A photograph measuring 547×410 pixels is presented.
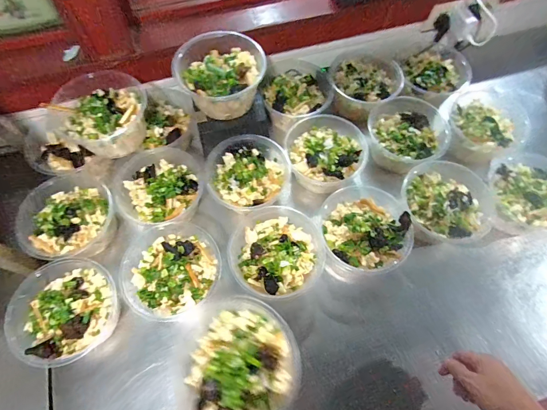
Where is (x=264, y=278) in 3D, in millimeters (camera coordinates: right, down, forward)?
(-16, 127, 576)

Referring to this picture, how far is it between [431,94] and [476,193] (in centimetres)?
25.4

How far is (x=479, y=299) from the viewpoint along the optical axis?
2.115ft

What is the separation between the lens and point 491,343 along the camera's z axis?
60.9 centimetres

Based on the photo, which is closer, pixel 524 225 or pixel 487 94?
pixel 524 225

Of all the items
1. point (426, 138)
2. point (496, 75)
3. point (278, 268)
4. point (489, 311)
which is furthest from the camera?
point (496, 75)

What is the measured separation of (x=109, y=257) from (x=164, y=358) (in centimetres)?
22.8

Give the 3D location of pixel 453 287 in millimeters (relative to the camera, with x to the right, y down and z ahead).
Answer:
(352, 161, 647)

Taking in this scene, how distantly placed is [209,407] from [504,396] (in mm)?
386

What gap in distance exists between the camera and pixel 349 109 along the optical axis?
77.3cm

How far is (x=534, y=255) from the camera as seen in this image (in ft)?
2.257

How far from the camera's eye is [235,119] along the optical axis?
675 millimetres

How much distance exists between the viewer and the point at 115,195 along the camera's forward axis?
619mm

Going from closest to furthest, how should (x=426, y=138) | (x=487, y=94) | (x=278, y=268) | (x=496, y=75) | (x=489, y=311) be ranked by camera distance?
(x=278, y=268) < (x=489, y=311) < (x=426, y=138) < (x=487, y=94) < (x=496, y=75)

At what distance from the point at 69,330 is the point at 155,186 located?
0.906 feet

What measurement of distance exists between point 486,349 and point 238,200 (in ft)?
1.745

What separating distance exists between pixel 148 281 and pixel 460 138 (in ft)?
2.262

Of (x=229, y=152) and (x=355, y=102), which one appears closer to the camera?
(x=229, y=152)

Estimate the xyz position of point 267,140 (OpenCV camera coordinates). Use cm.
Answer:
(-1.3, -13.3, 68.6)

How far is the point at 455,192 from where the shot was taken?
65.0cm

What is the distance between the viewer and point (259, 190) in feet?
2.139

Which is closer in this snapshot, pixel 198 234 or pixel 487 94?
pixel 198 234

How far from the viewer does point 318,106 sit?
0.745 m
